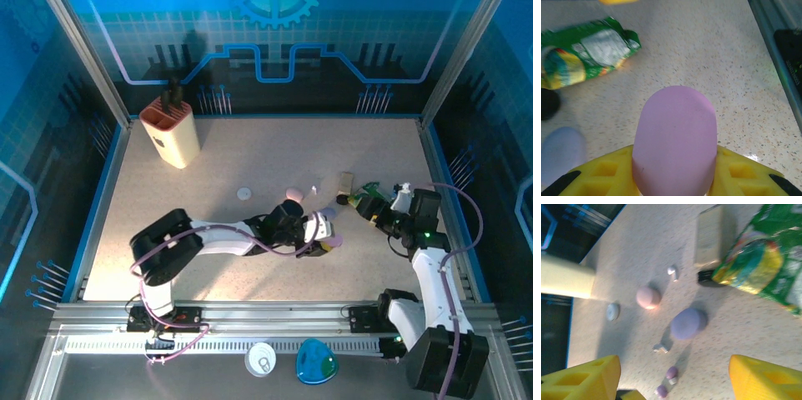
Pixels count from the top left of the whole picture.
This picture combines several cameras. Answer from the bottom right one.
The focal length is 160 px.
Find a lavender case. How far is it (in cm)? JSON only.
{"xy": [688, 323], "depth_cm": 23.6}
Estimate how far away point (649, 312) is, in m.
0.350
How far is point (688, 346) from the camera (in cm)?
26.4
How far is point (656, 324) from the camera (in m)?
0.326
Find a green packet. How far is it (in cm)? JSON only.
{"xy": [753, 265], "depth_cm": 17.6}
